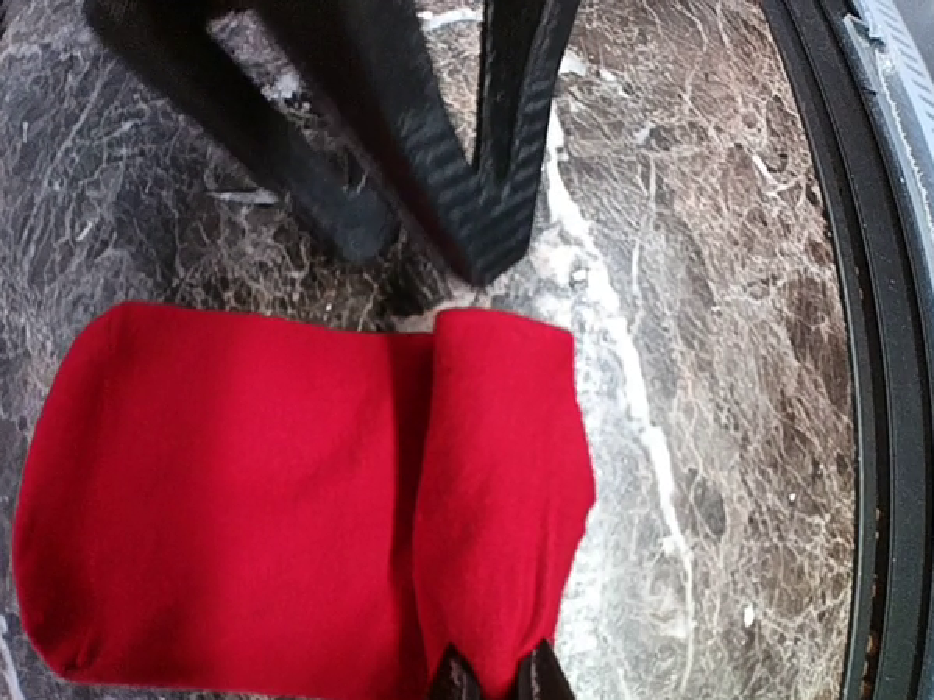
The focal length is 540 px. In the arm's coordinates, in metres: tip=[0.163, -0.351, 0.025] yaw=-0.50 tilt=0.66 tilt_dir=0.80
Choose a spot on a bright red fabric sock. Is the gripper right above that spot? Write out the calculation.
Bright red fabric sock: pixel (268, 505)
Spot straight below the gripper: (497, 655)
Offset right in the image ≈ -0.043 m
Offset up in the image ≈ 0.028 m
Image right, in the arm's axes = (cos(yaw), sin(yaw)) = (cos(-0.50), sin(-0.50)) = (0.878, -0.479)
Image up, in the arm's axes = (-sin(yaw), cos(yaw)) = (0.479, 0.878)
Move = offset right × image right + offset up × image up = -0.043 × (0.878, -0.479) + 0.028 × (0.479, 0.878) = (-0.024, 0.045) m
Target = tip + move = (0.163, -0.351) + (-0.024, 0.045) = (0.139, -0.306) m
Length of the move = √((-0.024)² + 0.045²) = 0.051 m
Lined up (within 0.02 m)? 0.051 ≥ 0.02, so no
